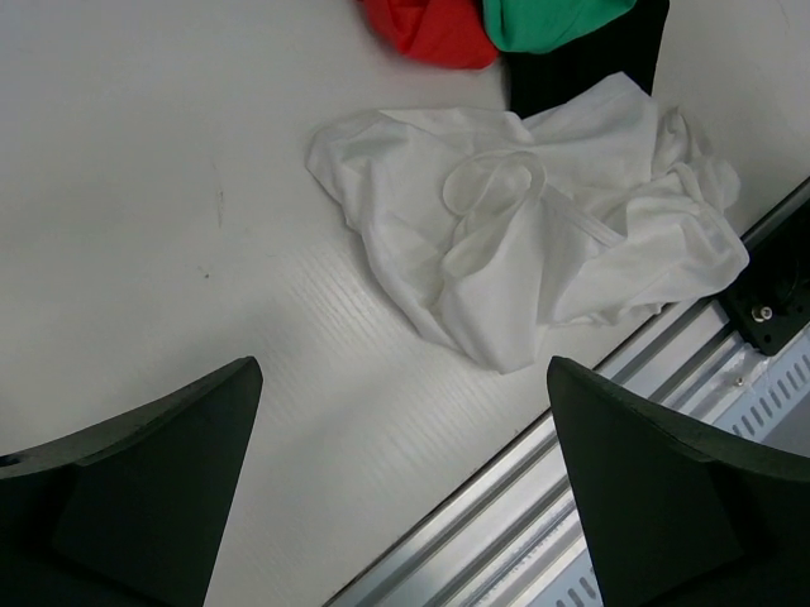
1. Are my finger tips less than 0.1 m off from the white garment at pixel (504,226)? True or false?
false
